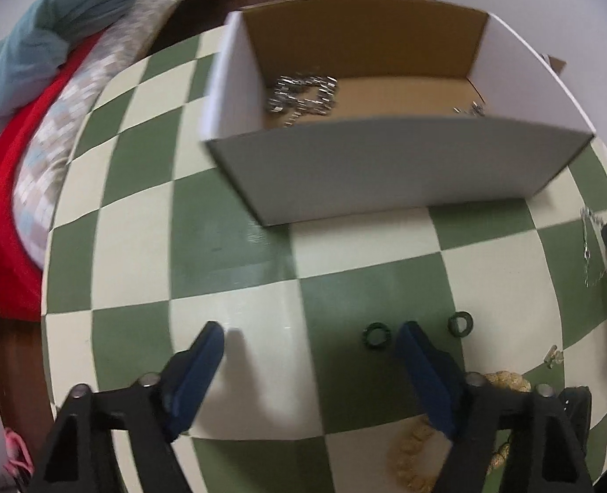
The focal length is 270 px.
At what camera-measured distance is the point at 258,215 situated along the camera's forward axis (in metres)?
0.130

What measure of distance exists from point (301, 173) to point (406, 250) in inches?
2.70

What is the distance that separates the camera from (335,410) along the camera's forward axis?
0.112m

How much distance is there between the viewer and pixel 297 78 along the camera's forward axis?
6.71 inches

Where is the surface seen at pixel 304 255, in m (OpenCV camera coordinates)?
(0.001, 0.004, 0.137)

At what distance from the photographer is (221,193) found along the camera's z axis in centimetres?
15.6

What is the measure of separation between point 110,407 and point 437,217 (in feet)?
0.544

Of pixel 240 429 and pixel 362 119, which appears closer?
pixel 362 119

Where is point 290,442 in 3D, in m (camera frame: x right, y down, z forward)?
(-0.007, 0.097, 0.109)

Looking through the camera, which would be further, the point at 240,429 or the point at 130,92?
the point at 130,92

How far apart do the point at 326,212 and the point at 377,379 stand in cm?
8.6

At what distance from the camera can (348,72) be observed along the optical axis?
17.0 centimetres

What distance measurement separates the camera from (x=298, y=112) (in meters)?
0.165

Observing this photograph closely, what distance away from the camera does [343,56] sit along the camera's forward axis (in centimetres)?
15.6

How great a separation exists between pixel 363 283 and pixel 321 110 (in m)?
0.116

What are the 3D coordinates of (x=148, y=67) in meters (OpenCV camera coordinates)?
(-0.188, -0.216, 0.232)

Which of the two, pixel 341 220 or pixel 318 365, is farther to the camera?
pixel 341 220

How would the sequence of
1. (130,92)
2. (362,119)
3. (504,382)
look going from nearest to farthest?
(362,119) < (504,382) < (130,92)

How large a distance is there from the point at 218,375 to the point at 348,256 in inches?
3.61

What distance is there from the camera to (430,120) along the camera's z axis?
0.244 ft

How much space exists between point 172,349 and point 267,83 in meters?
0.189

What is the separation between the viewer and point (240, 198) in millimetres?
114

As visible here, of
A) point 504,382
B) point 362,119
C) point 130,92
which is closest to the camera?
point 362,119
